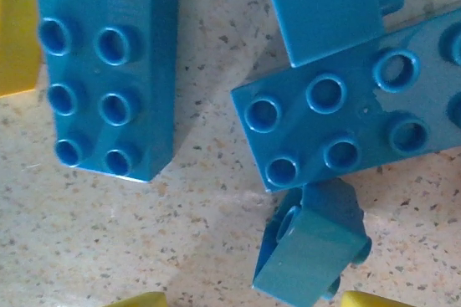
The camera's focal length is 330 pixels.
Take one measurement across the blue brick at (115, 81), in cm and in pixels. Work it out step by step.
Real size ≈ 3.4 cm
Opposite edges: (50, 81), (174, 81)
Size in the image = 174 - 50 = 124 px
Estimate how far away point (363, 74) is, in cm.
7.5
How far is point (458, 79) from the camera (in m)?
0.073
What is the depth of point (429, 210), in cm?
11.0
